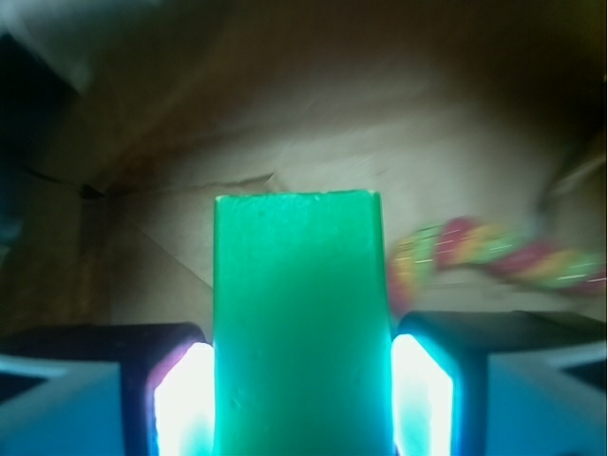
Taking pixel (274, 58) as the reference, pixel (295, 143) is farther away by 2.0 centimeters.
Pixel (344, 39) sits 11.5 centimeters from the camera.
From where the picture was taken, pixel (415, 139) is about 13.3 centimeters away.
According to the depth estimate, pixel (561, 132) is 12.6 centimeters from the camera.
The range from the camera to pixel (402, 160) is 13.3 centimeters.
